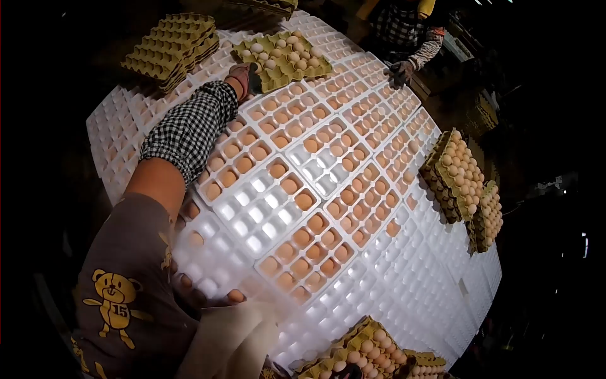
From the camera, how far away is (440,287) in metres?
0.567

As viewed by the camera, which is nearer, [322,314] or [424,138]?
[322,314]

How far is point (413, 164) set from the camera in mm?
635

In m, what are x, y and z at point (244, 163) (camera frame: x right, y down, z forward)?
(-0.156, -0.075, 0.536)

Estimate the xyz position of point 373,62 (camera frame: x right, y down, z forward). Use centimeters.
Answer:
(34.2, -58.2, 70.4)

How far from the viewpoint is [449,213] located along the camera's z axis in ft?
1.996

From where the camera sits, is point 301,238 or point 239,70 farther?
point 301,238

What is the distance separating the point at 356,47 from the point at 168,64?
2.669 ft

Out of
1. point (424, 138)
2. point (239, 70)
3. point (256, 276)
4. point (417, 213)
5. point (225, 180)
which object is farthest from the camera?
point (424, 138)

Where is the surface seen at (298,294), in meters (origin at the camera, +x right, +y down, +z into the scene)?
(-0.002, 0.296, 0.491)

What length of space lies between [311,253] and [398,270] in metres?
0.309

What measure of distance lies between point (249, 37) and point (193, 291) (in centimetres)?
93.1

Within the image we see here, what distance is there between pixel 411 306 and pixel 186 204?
817 millimetres

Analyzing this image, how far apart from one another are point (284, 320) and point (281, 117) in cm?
60.0

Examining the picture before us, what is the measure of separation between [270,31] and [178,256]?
0.931 m

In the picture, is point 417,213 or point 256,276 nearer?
point 256,276

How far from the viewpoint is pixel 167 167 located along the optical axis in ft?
0.596

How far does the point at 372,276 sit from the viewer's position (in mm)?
515

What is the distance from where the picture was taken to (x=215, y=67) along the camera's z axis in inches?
21.50

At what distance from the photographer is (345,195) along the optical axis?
1.847ft

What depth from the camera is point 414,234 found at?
58.0 cm

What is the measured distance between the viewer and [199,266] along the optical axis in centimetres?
44.1

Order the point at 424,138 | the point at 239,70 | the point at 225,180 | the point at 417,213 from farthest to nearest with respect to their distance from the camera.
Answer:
the point at 424,138 > the point at 417,213 > the point at 225,180 > the point at 239,70
